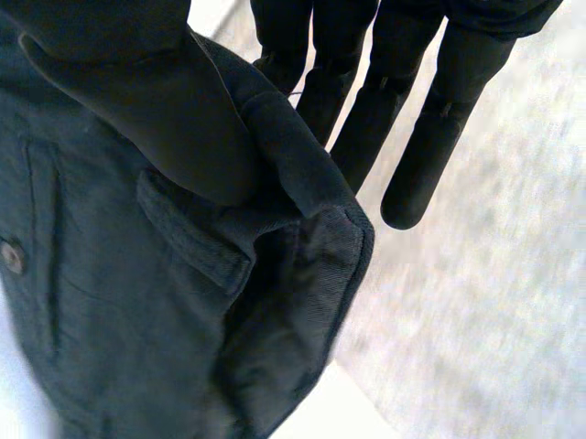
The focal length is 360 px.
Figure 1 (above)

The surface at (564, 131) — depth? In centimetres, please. Approx. 56.7 cm.
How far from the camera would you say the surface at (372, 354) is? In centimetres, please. Approx. 67.8 cm.
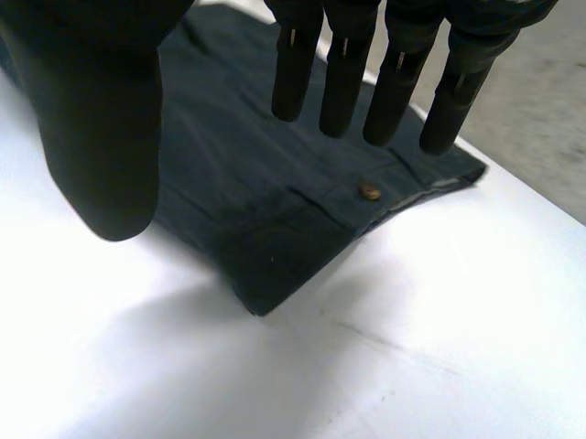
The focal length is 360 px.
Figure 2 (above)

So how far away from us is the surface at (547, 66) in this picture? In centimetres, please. Approx. 51.9 cm.
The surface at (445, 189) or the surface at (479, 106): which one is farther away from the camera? The surface at (479, 106).
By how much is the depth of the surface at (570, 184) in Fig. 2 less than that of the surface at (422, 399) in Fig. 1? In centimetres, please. 9.9 cm.
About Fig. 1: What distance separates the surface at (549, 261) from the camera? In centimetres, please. Approx. 56.1 cm.
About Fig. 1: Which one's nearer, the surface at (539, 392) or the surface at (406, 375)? The surface at (539, 392).
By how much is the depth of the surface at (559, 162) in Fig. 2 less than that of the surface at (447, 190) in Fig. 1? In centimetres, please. 10.8 cm.
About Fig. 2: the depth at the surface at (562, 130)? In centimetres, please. Approx. 52.4 cm.
